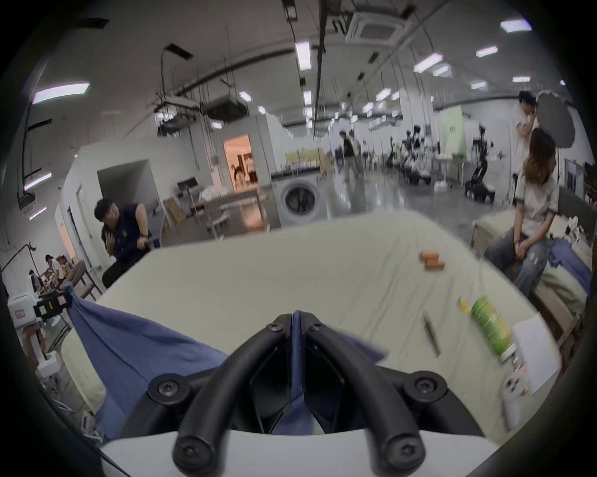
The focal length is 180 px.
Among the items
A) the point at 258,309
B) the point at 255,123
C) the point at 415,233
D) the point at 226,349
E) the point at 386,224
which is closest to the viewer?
the point at 226,349

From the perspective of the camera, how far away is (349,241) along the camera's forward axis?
75.4cm

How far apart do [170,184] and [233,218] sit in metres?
3.197

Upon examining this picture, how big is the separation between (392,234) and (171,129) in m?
7.314

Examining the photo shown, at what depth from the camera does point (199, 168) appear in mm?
5807

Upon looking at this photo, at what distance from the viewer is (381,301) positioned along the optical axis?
429mm

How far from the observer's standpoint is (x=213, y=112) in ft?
14.559

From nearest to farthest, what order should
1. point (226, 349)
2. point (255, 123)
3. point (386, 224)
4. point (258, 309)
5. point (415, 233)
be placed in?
point (226, 349)
point (258, 309)
point (415, 233)
point (386, 224)
point (255, 123)

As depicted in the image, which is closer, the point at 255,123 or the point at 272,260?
the point at 272,260

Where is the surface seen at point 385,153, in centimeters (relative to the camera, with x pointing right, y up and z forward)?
(397.1, 395.0, 691.8)

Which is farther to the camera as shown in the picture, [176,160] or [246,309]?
[176,160]

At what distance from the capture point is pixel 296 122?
278.07 inches

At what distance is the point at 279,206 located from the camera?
2100mm

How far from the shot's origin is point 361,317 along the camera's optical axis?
1.310 feet

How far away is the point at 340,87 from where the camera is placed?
20.123ft

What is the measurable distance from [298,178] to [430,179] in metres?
3.882

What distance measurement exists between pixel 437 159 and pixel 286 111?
668.7cm

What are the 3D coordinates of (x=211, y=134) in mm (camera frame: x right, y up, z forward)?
(-3528, 4264, 5804)

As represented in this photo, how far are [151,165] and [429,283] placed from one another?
21.444 ft

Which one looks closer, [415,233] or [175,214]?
[415,233]

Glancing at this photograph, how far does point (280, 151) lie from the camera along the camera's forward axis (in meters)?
6.977

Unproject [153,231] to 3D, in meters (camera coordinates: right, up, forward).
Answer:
(-1.547, 0.076, 1.463)

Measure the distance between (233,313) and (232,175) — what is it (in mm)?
7300
